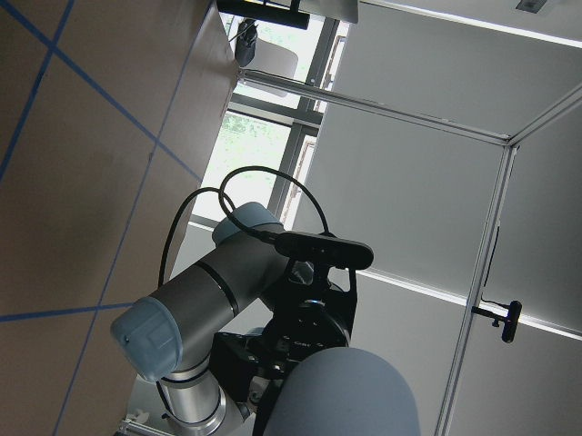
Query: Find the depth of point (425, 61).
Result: roughly 253.9 centimetres
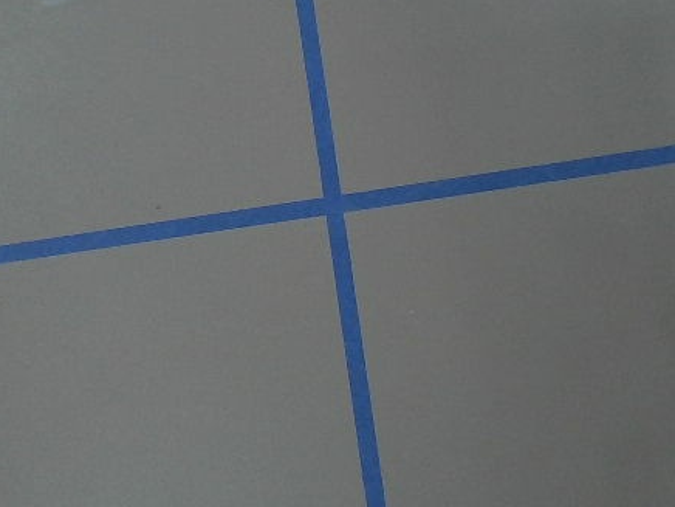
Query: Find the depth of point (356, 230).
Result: roughly 39.9 centimetres
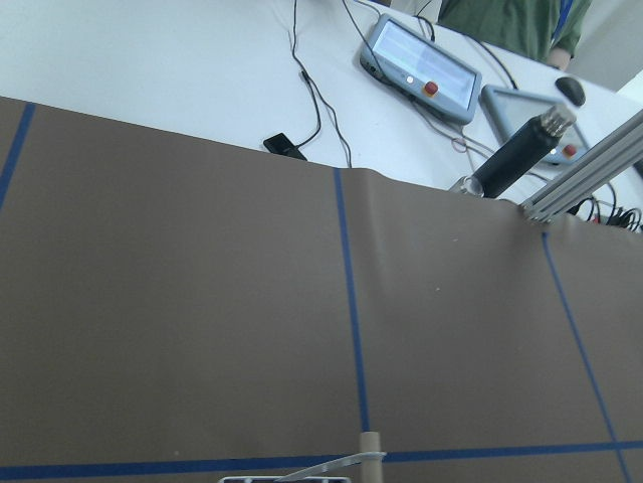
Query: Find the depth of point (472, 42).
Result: roughly 118.0 centimetres
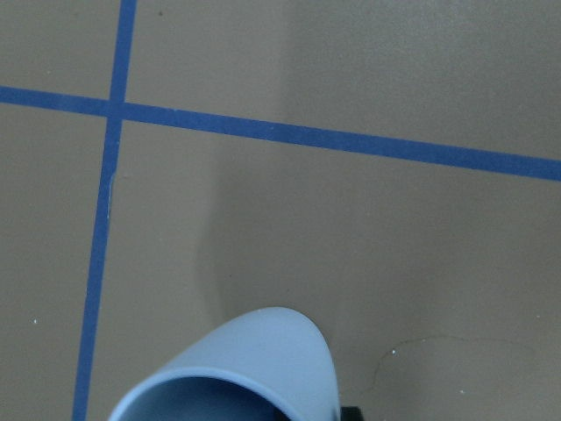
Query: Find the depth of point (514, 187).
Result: roughly 20.4 centimetres
